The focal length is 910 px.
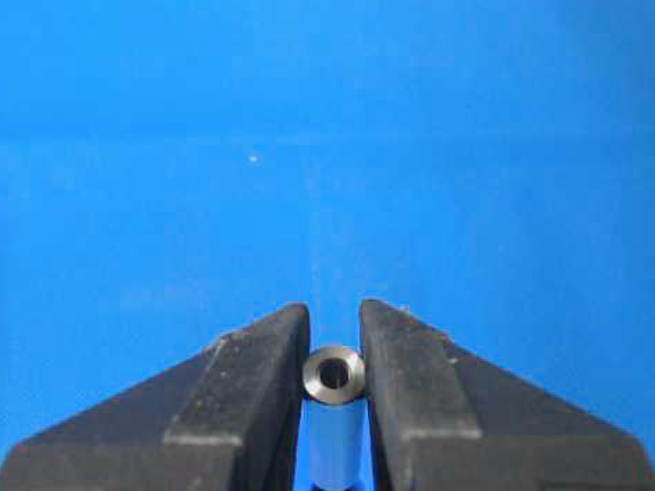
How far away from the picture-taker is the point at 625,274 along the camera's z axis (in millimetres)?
305

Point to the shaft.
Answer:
(332, 426)

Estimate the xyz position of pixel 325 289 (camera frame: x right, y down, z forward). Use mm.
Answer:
(-1, 14, 294)

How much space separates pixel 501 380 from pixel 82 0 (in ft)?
0.97

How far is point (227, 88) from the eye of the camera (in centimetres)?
33.7

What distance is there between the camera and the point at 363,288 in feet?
0.97

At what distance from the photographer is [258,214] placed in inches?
12.12

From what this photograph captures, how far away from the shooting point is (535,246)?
30.9cm

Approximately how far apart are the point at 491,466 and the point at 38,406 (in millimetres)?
213

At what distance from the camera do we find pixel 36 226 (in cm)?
29.9

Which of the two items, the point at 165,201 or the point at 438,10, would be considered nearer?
the point at 165,201

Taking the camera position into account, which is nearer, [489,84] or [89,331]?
[89,331]

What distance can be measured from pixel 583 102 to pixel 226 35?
13.8 cm

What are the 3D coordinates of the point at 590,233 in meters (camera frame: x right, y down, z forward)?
(0.091, -0.004, 0.314)

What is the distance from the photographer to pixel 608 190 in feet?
1.06

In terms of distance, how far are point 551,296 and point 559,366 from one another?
0.083 ft

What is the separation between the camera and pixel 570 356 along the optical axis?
0.943ft

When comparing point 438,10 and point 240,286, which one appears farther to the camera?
point 438,10
